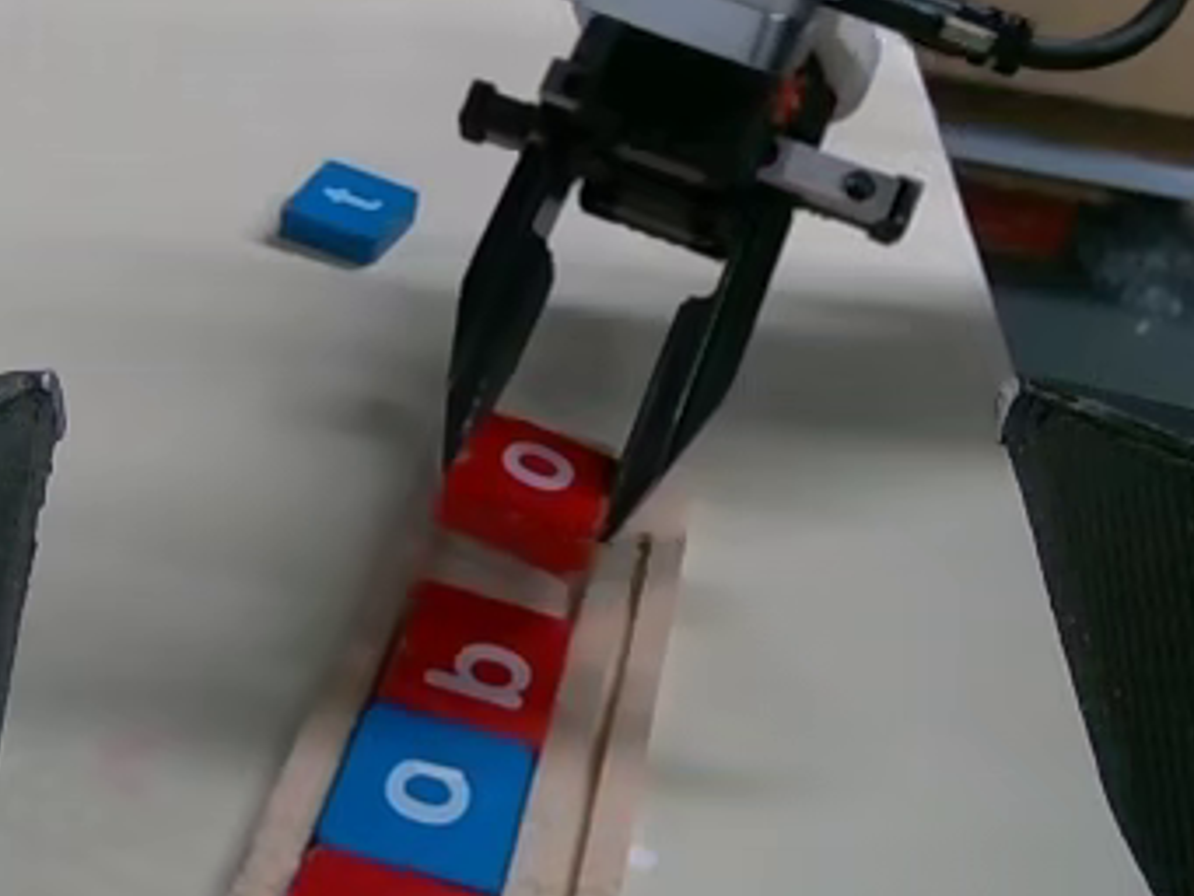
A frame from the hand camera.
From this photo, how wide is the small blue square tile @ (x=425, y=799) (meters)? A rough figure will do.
0.03

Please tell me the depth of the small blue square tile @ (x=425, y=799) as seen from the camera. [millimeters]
237

